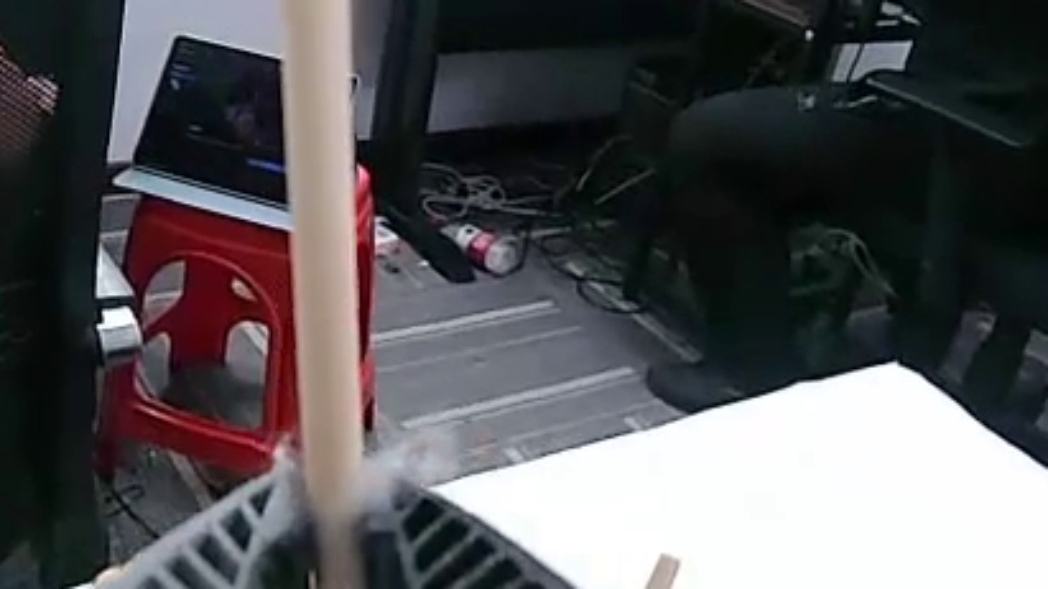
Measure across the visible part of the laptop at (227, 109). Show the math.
Real span ≈ 20.0 cm
Edges: (202, 207), (243, 52)
Span in pixels = √((243 − 202)² + (207 − 52)²) = 160 px
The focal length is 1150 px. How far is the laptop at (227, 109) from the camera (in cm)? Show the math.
Distance from the camera = focal length × real span ÷ span in pixels = 1150 × 20.0 ÷ 160 = 143.8 cm
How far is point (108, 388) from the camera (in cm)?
150.7
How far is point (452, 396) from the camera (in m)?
1.835
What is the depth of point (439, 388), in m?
1.853
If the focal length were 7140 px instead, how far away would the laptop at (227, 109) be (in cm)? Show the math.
Distance from the camera = focal length × real span ÷ span in pixels = 7140 × 20.0 ÷ 160 = 892.5 cm
